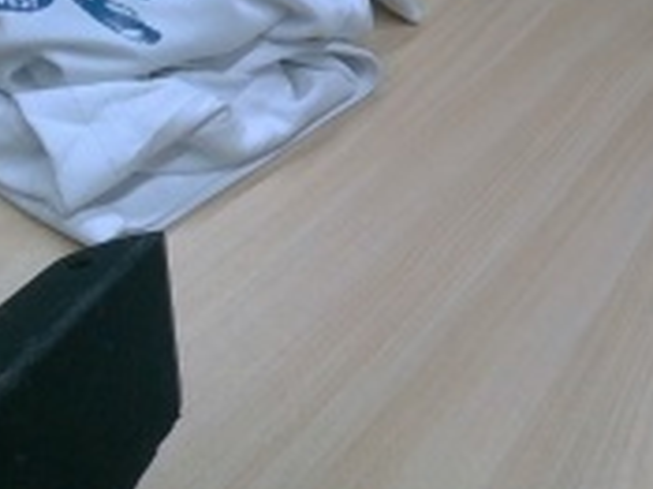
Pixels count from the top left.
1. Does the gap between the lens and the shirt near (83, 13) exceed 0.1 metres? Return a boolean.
true
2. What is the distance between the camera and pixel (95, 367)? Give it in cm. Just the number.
8.1
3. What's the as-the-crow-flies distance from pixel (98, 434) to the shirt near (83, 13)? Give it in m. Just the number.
0.165
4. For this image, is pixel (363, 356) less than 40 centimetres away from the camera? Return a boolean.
true
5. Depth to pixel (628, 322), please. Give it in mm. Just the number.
223
